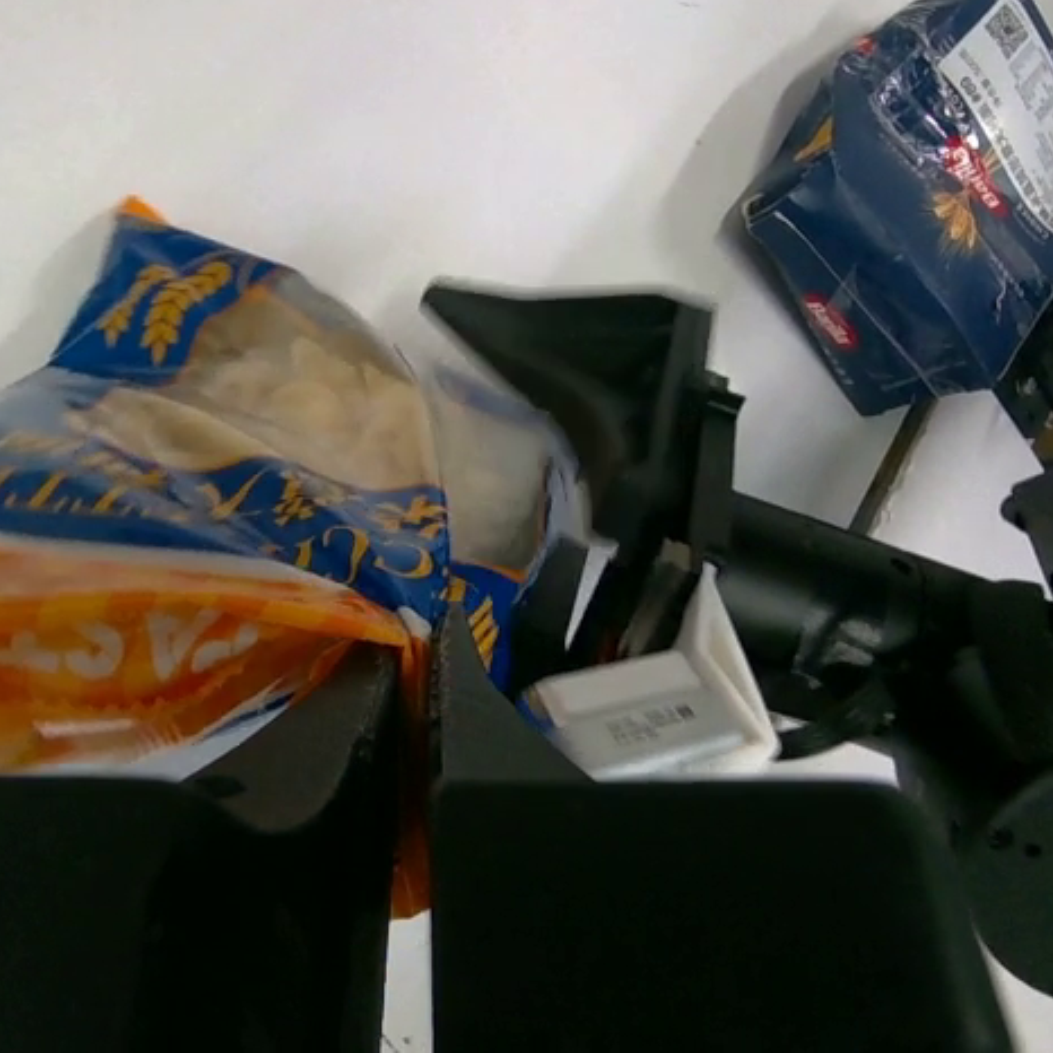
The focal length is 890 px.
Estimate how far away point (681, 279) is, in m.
0.425
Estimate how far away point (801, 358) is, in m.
0.462
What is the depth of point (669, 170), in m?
0.427
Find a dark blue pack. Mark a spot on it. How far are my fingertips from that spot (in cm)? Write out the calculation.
Where the fingertips would meet: at (420, 618), depth ≈ 14.9 cm
Dark blue pack: at (932, 195), depth ≈ 42.1 cm
Forward = object depth − fingertip depth = 42.1 − 14.9 = 27.2 cm
Right of the fingertips ≈ 23.4 cm
Down from the fingertips ≈ -17.1 cm
Distance = √(forward² + right² + down²) = √(27.2² + 23.4² + (-17.1)²) = 39.7 cm
